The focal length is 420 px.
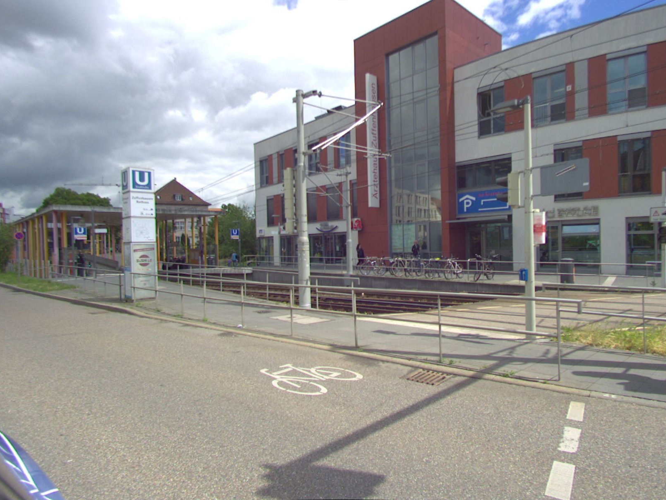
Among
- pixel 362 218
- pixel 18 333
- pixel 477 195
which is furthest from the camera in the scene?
pixel 362 218

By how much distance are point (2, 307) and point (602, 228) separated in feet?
82.8

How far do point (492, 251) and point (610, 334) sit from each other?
18.8 meters

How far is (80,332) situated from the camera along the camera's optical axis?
8.74 meters

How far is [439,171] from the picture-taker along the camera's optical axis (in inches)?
1002

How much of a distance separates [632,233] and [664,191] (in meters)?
2.23

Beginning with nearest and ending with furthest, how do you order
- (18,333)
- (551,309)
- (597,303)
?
(18,333)
(551,309)
(597,303)

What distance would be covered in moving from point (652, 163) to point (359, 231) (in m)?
17.1

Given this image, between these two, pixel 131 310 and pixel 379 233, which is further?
pixel 379 233

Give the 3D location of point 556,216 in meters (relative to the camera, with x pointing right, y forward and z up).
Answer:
(11.78, 21.46, 1.73)

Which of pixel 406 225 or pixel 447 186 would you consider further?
pixel 406 225

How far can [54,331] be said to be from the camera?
8.99 metres

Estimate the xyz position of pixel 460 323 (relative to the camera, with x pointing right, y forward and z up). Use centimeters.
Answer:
(290, 932, -160)

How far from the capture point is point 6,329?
934cm

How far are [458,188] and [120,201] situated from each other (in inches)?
752

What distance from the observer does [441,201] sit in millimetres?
25205

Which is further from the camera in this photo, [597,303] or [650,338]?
[597,303]

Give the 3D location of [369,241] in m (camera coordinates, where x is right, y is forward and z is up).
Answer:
(2.69, 29.71, 0.60)

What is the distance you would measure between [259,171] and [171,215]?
10.3 metres

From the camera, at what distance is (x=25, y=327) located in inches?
378

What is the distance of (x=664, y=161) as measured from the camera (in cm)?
1877

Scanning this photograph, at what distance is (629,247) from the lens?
1977 centimetres

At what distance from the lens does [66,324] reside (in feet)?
32.9
